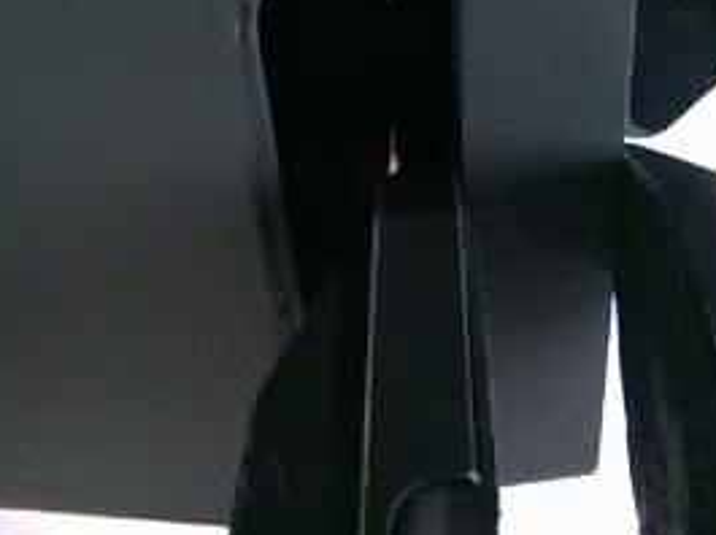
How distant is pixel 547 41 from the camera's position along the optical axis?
0.275ft

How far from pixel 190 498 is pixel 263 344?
2.2cm

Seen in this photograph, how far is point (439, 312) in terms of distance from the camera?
0.072 metres

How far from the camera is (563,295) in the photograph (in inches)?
3.87

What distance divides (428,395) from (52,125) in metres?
0.041

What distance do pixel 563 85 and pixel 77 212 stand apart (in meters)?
0.043

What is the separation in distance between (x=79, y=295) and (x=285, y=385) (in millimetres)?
35

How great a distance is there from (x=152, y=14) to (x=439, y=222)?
0.089ft

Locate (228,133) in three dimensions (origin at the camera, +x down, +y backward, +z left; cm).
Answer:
(-1.1, -8.5, 1.0)

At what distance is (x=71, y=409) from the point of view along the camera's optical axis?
10.7 centimetres

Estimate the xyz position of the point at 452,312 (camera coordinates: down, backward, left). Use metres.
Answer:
(0.003, -0.072, -0.006)

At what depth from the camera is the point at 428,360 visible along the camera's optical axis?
0.069 meters

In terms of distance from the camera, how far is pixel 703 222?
0.079m

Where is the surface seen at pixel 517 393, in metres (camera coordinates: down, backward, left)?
(0.012, -0.104, -0.015)

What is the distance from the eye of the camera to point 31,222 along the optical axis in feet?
0.309

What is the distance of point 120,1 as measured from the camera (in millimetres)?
79

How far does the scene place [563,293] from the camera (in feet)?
0.322
